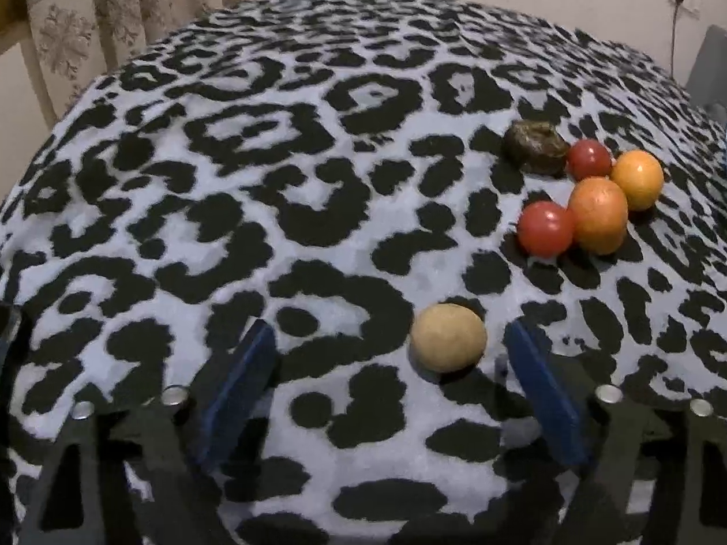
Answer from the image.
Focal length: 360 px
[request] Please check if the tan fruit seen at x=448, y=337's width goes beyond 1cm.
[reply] yes
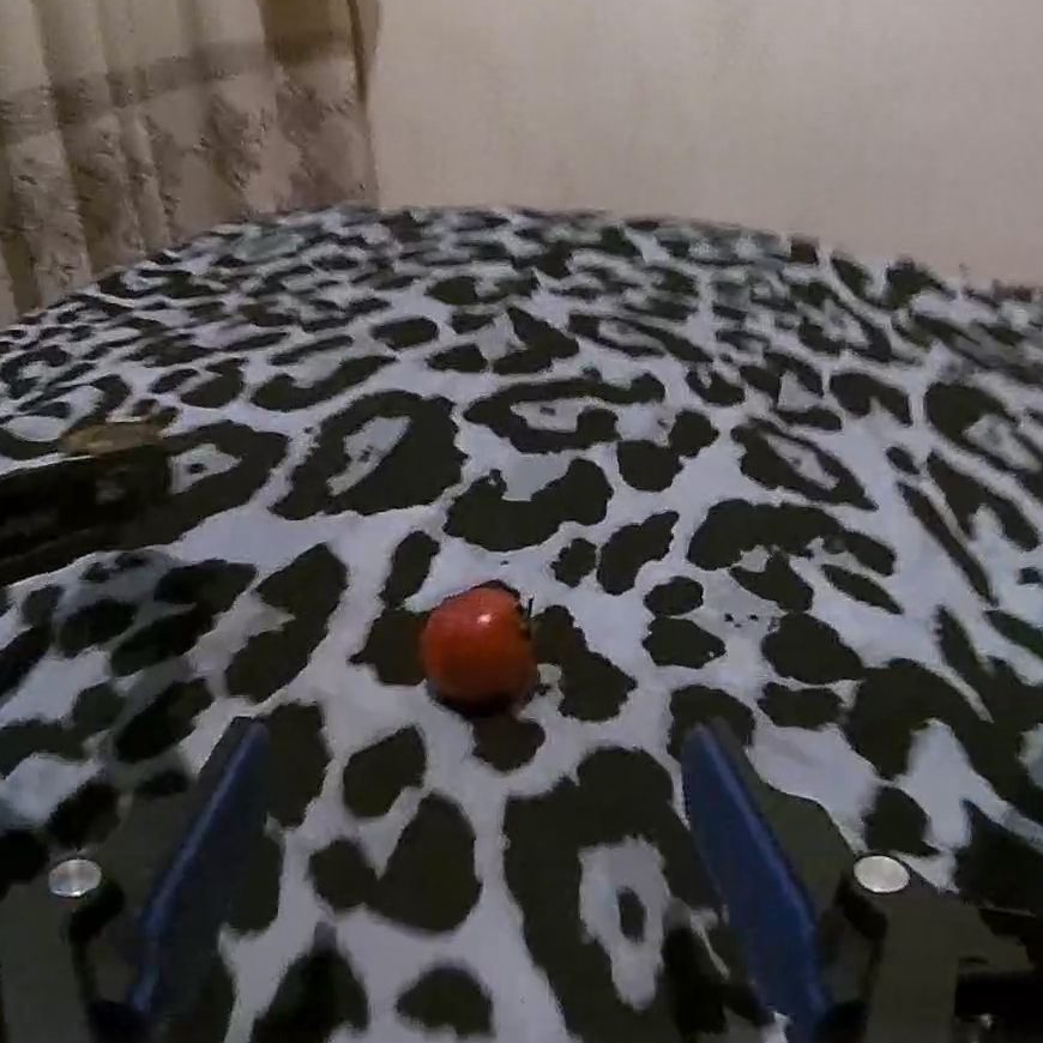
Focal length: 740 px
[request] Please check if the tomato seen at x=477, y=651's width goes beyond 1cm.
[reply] yes
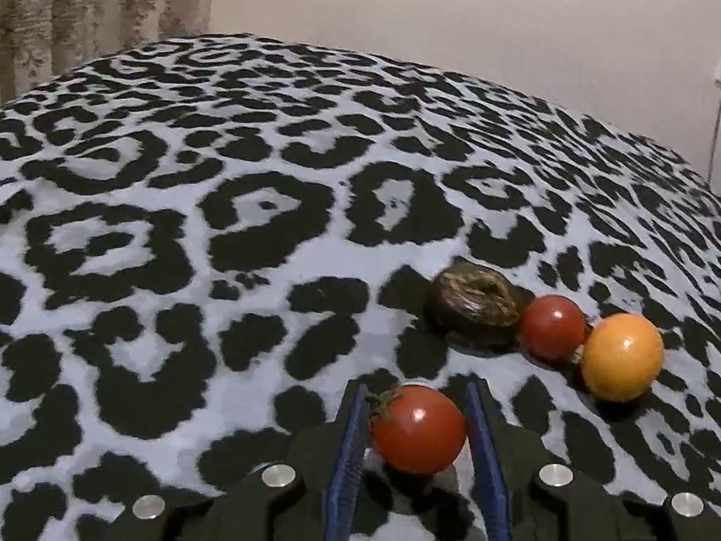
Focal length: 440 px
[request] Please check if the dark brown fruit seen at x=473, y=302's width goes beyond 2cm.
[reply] yes
